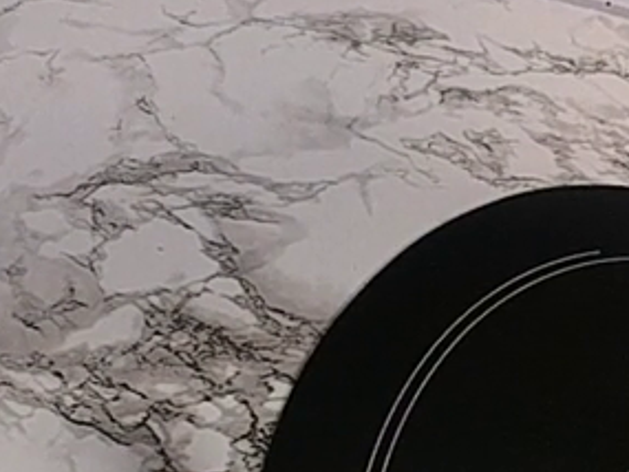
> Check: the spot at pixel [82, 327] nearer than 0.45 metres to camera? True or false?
True.
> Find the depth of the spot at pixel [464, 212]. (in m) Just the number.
0.410
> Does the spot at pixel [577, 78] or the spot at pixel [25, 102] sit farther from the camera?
spot at pixel [577, 78]
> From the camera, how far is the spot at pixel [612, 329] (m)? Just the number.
0.385
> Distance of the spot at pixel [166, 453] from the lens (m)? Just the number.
0.317
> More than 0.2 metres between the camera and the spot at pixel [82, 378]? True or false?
True.
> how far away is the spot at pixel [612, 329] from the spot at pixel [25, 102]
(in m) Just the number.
0.351
